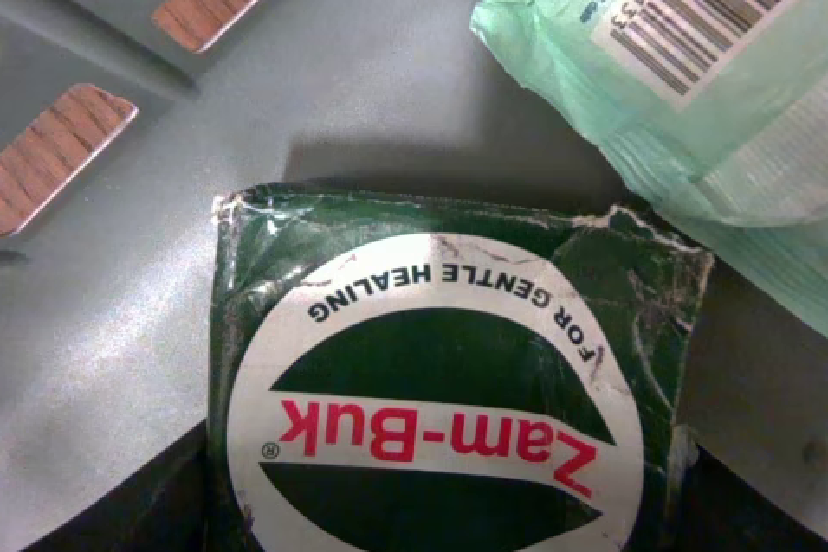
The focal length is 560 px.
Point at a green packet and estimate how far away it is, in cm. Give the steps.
Pixel: (451, 334)
Edges: (210, 369), (679, 383)
Span in the image = √((679 − 210)² + (383 − 369)²) = 469 px
Physical span ≈ 6.2 cm
Distance from the camera = focal length × physical span / span in the image = 560 × 6.2 / 469 = 7.4 cm
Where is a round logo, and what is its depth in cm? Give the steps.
Pixel: (435, 426)
Edges: (232, 394), (631, 394)
Span in the image = 631 − 232 = 399 px
Physical span ≈ 5.2 cm
Distance from the camera = focal length × physical span / span in the image = 560 × 5.2 / 399 = 7.3 cm
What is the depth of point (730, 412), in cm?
10.1
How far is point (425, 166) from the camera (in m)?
0.096
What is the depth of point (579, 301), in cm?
7.2
